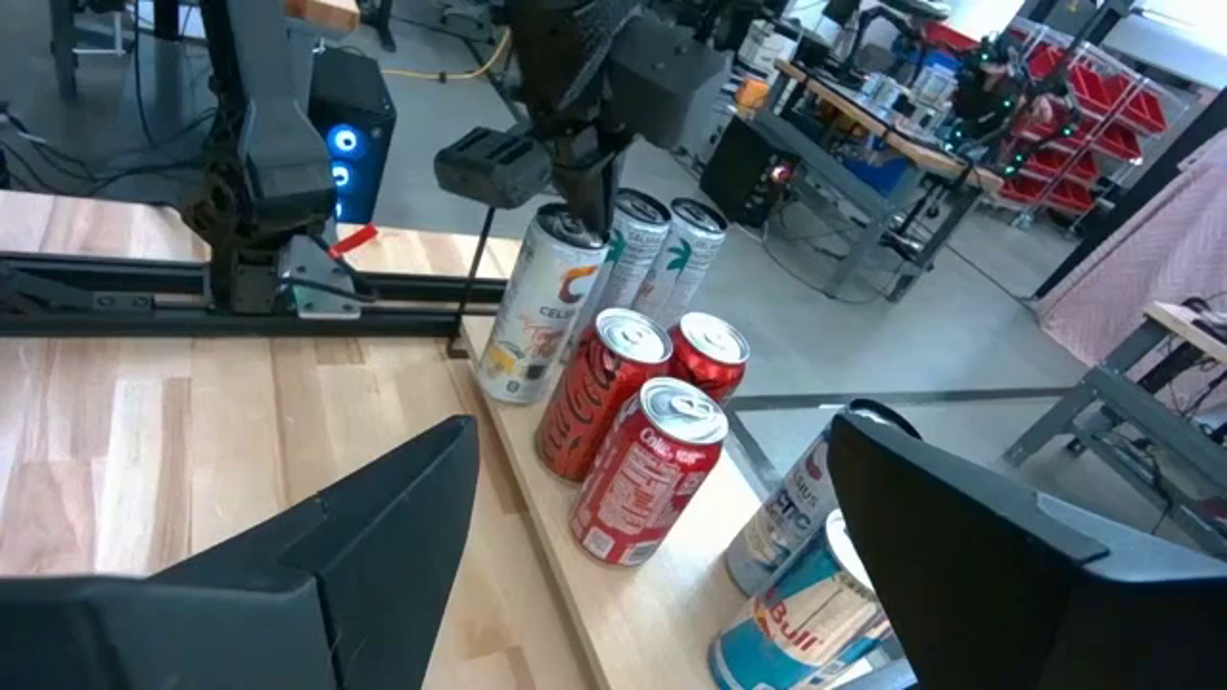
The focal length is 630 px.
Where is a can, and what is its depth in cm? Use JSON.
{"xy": [658, 457], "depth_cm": 35.5}
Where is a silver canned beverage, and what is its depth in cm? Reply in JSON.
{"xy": [794, 510], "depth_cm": 39.7}
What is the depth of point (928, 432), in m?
2.512
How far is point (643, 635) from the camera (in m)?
0.386
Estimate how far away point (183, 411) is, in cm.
43.5
